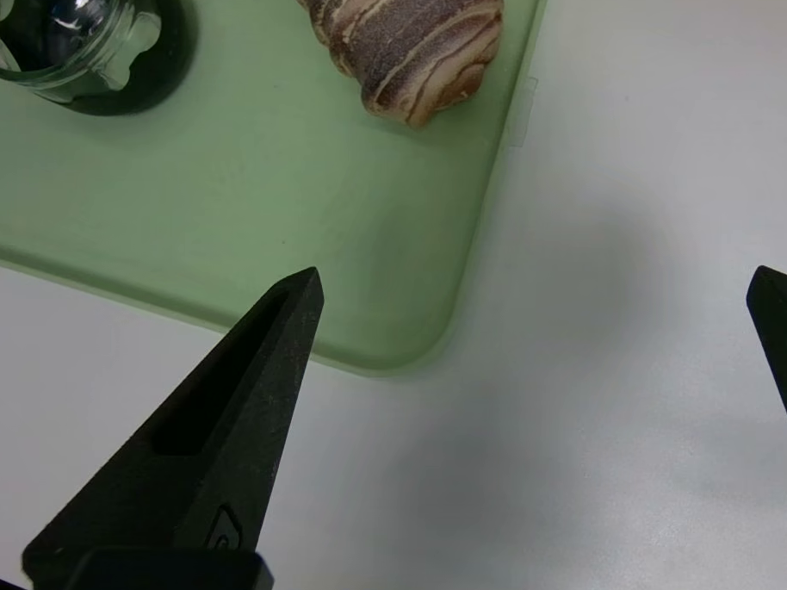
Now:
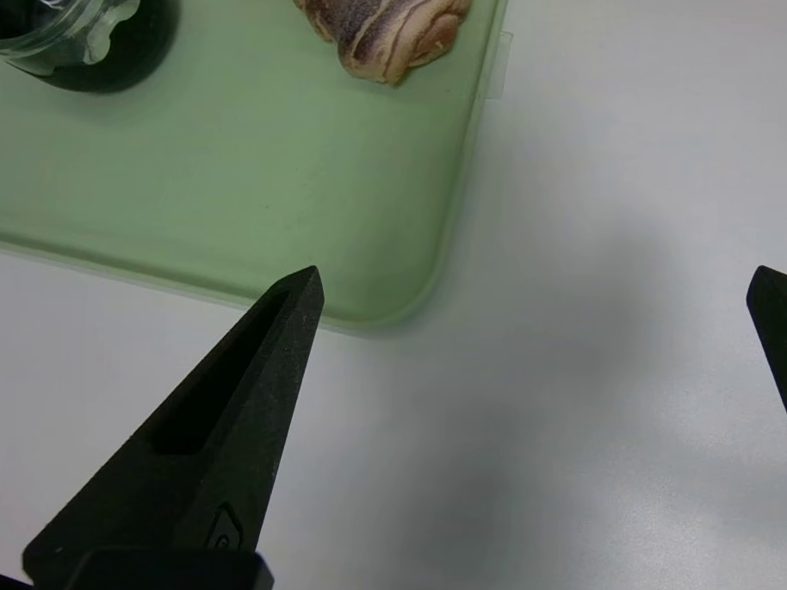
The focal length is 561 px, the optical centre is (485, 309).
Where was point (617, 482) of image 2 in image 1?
[621, 535]
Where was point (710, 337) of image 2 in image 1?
[719, 399]
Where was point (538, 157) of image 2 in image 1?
[558, 209]
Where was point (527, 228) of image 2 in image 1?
[544, 281]
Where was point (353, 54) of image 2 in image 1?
[376, 100]
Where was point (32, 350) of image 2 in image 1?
[48, 373]
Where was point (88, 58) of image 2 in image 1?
[107, 88]
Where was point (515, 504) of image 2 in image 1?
[521, 550]
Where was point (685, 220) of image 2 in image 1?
[701, 282]
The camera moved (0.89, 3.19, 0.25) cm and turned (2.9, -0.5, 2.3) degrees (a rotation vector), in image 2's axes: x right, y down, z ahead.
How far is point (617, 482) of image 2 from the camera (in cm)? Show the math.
Match in image 1: (621, 535)
Lens distortion: small
With the camera's turn undone = (621, 535) rotated by (-2.9, 0.5, -2.3) degrees = (639, 563)
Parallax in y = 563 - 482 = 81 px
Pixels from centre = 563 - 309 = 254 px
Depth = (focal length * move down - pixels from centre * move ahead) / parallax = (561 * 3.19 - 254 * 0.25) / 81 = (1789.59 - 63.5) / 81 = 1726.09 / 81 = 21.3 cm
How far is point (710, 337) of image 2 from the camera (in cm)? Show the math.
Match in image 1: (719, 399)
Lens distortion: small
With the camera's turn undone = (719, 399) rotated by (-2.9, 0.5, -2.3) degrees = (731, 419)
Parallax in y = 419 - 337 = 82 px
Pixels from centre = 419 - 309 = 110 px
Depth = (focal length * move down - pixels from centre * move ahead) / parallax = (561 * 3.19 - 110 * 0.25) / 82 = (1789.59 - 27.5) / 82 = 1762.09 / 82 = 21.5 cm
